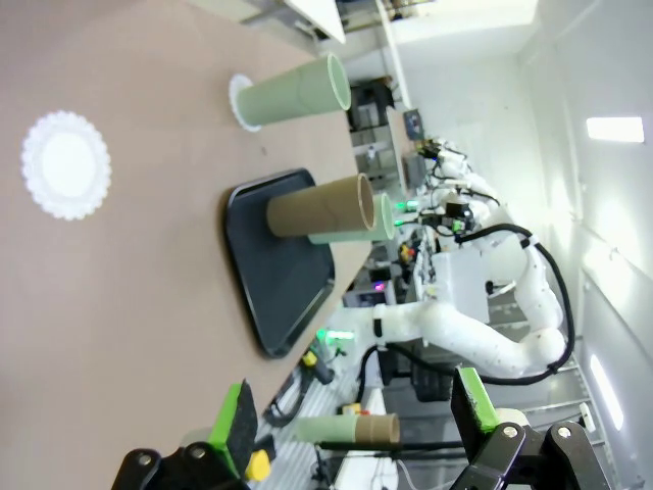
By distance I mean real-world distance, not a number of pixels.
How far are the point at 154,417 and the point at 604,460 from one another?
368.1 centimetres

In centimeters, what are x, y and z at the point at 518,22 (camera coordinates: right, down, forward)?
(196.4, -232.2, 292.5)

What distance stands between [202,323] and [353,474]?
87.7 cm

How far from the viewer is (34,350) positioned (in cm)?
21.7

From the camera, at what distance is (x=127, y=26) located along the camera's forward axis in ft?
1.066

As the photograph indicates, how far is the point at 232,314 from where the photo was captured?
1.558 feet

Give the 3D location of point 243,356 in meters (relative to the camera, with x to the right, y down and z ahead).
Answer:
(-0.111, 0.142, 0.482)

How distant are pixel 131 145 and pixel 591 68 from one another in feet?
11.940

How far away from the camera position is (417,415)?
376.3 cm

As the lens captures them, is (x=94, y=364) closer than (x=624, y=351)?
Yes

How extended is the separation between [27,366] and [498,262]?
5.017 m

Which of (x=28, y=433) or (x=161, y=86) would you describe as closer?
(x=28, y=433)

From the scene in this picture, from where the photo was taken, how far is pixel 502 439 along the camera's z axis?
3.27 inches

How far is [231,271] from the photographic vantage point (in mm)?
487

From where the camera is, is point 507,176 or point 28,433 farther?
point 507,176

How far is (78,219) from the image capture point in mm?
275

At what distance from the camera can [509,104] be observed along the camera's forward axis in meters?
4.243

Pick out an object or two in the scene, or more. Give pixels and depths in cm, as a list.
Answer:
- brown cup (318, 209): 54.4 cm
- tray (281, 260): 61.3 cm
- mint cup (297, 94): 49.9 cm
